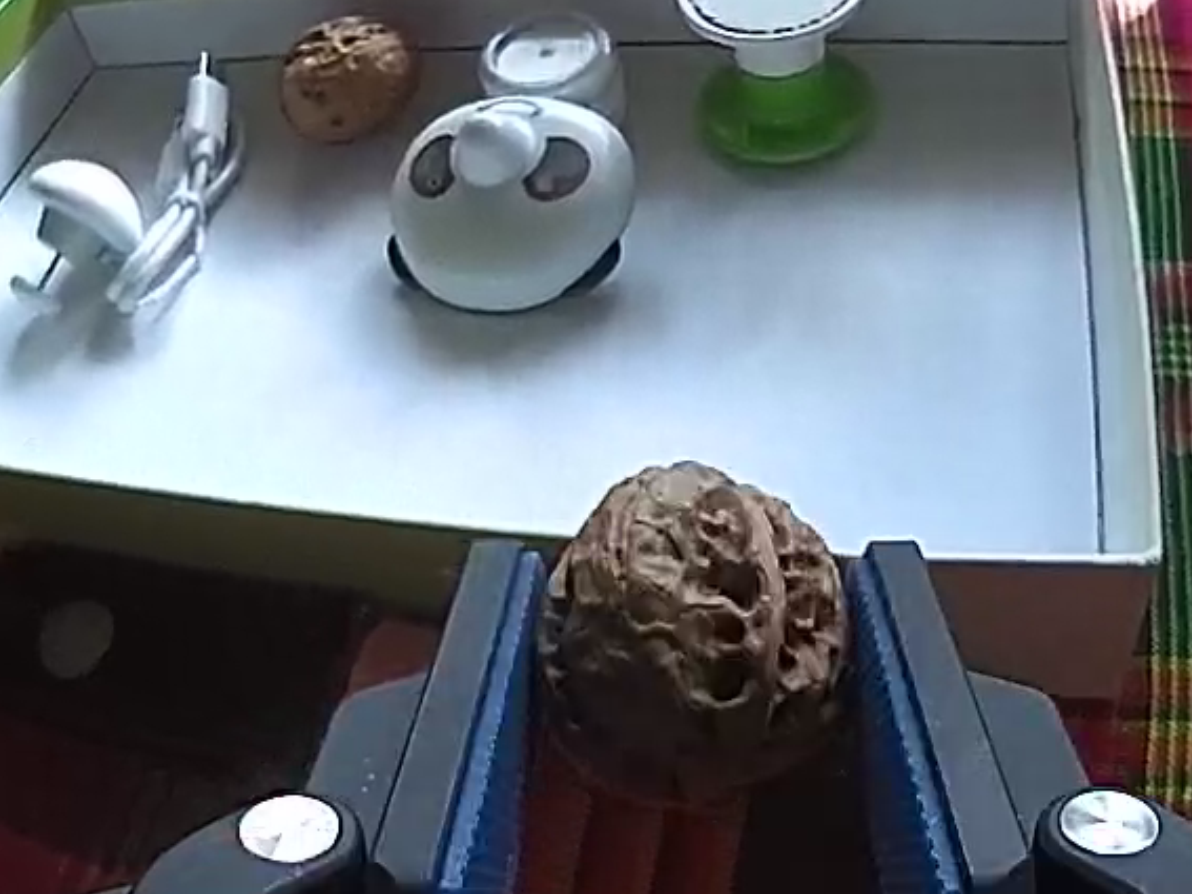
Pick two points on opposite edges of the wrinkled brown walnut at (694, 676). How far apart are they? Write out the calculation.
Real size: about 3.0 cm
Edges: (694, 463), (694, 804)
Size in the image = 804 - 463 = 341 px
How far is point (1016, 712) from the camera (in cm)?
9.2
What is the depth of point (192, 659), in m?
0.159
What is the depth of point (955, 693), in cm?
9.3
